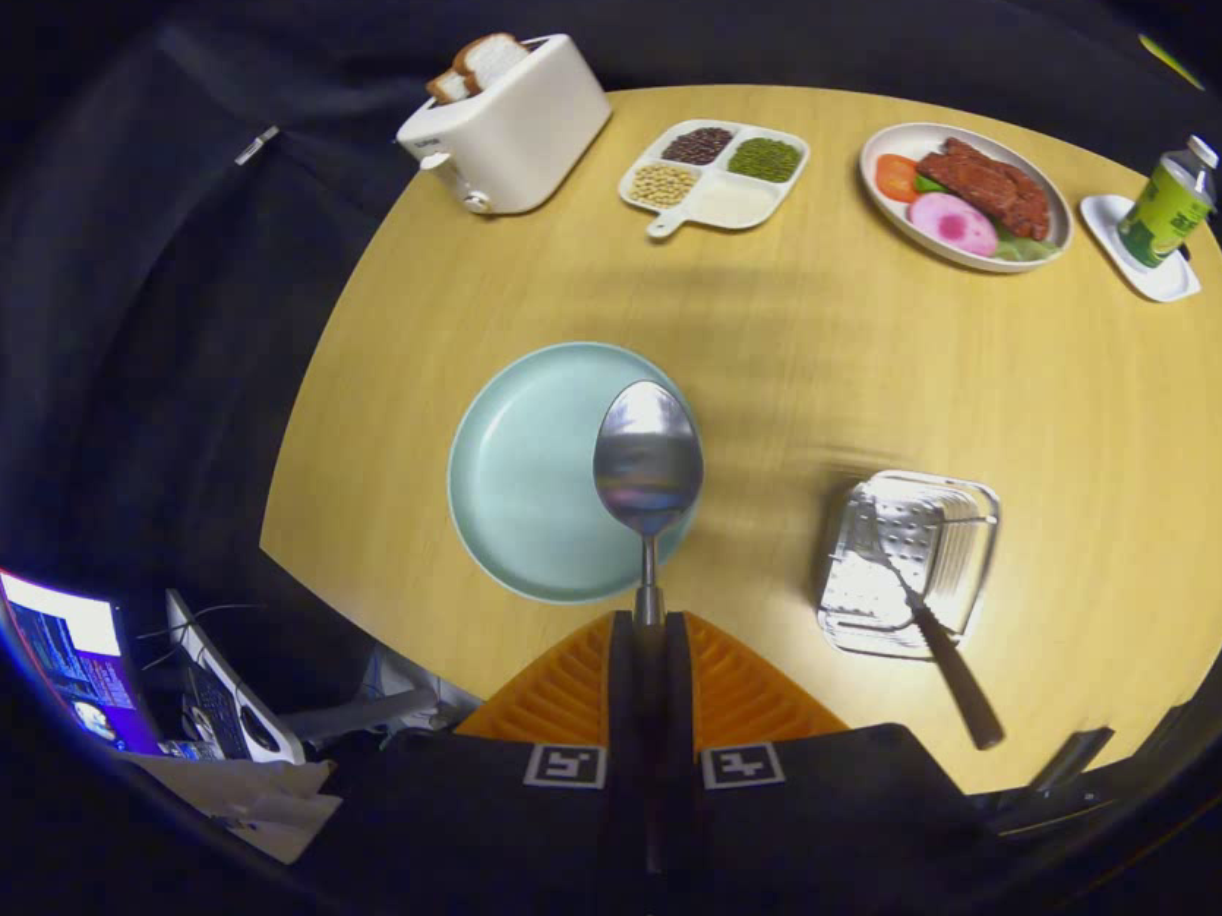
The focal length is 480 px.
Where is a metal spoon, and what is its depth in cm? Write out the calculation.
Location: (646, 458)
Endpoints: (611, 513), (699, 488)
Apparent span = √((699 - 611)² + (513 - 488)²) = 91 px
Physical span ≈ 3.0 cm
Depth = focal length · physical span / apparent span = 480 · 3.0 / 91 = 15.8 cm
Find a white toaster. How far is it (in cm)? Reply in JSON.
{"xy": [505, 120], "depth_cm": 34.1}
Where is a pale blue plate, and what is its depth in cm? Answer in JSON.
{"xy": [529, 470], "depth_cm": 35.9}
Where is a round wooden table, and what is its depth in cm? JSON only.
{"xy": [1023, 382], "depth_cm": 27.4}
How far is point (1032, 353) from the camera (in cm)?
27.7
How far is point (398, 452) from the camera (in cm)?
41.0
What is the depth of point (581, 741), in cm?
7.3
